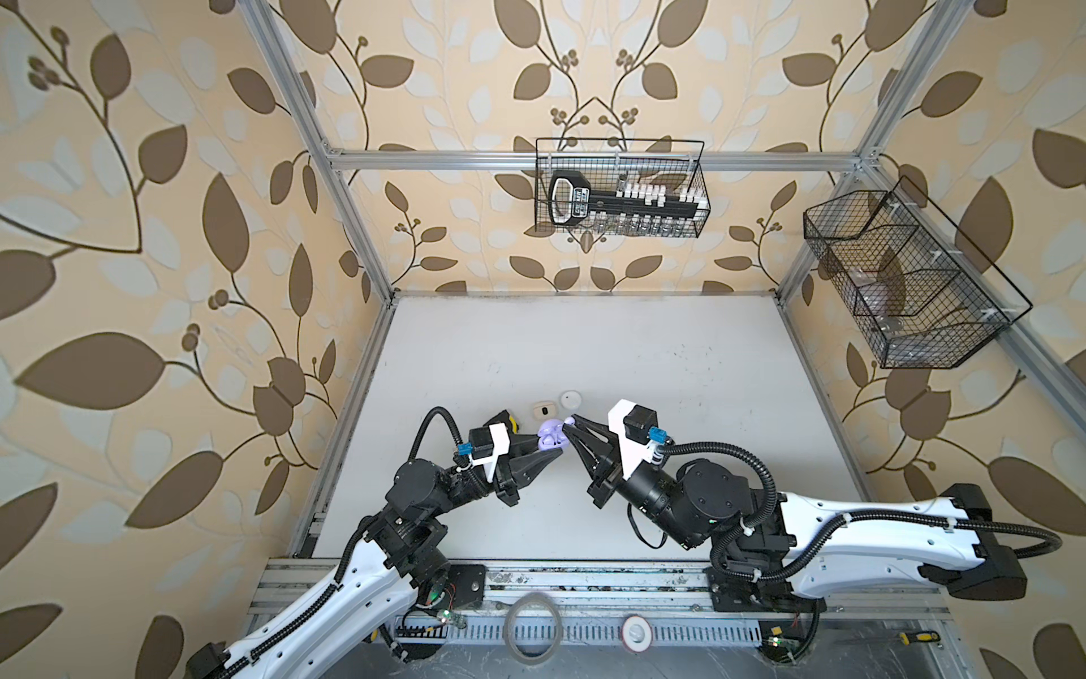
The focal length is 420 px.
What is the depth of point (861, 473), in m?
0.934
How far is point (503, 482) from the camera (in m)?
0.561
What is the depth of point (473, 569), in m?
0.775
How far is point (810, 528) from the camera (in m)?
0.453
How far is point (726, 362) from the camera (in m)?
1.072
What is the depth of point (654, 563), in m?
0.780
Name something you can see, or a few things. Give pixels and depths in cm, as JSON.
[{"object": "grey tape roll", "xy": [510, 618], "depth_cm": 68.6}, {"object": "aluminium base rail", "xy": [543, 605], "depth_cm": 69.7}, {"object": "yellow handled screwdriver", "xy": [906, 639], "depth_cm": 69.5}]
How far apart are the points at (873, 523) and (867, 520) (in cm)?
0.6
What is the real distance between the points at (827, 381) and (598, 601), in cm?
79.4
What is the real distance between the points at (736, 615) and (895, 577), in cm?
30.2
